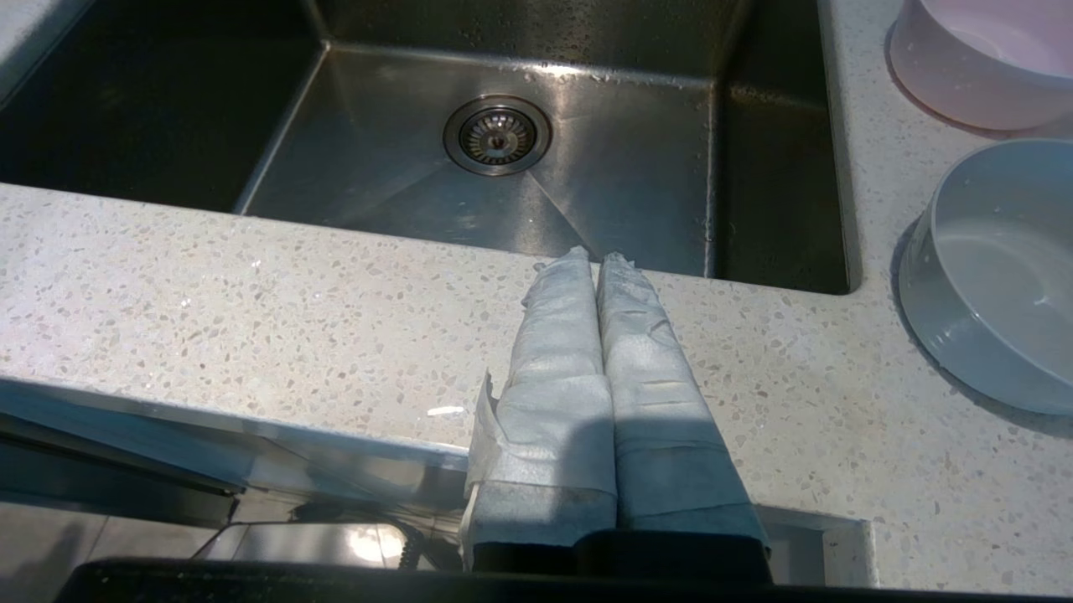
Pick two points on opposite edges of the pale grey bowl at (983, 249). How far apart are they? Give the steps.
Actual size ~ 10.2 cm
Opposite edges: (983, 149), (983, 394)
Size in pixels = 394 - 149 = 245 px
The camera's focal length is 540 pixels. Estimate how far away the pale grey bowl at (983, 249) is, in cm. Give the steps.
Depth = focal length * actual size / size in pixels = 540 * 10.2 / 245 = 22.5 cm
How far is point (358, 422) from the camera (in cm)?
21.9
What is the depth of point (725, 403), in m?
0.221
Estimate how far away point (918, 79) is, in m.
0.293
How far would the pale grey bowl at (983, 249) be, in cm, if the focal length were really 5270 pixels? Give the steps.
Depth = focal length * actual size / size in pixels = 5270 * 10.2 / 245 = 219.4 cm
